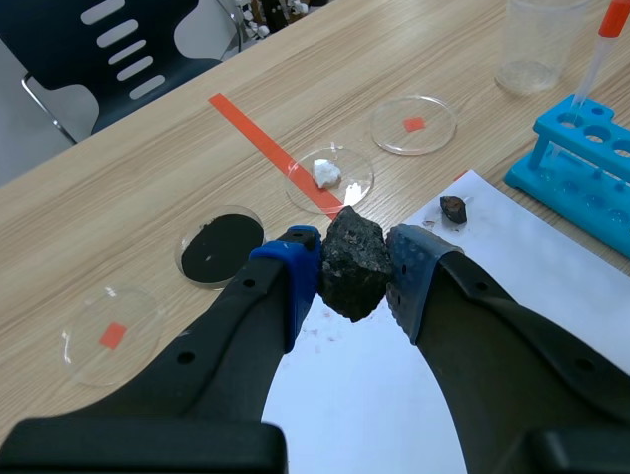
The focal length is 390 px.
Comparing how far the dark rough mineral located at (354, 252) and the spot at pixel (406, 177) are from the camera, the farther is the spot at pixel (406, 177).
Of the two, the spot at pixel (108, 430) and the spot at pixel (409, 373), the one nearest the camera is the spot at pixel (108, 430).
The spot at pixel (489, 21) is at a depth of 0.521 metres.
The estimated depth of the spot at pixel (378, 291) from the camera is 0.128 metres.
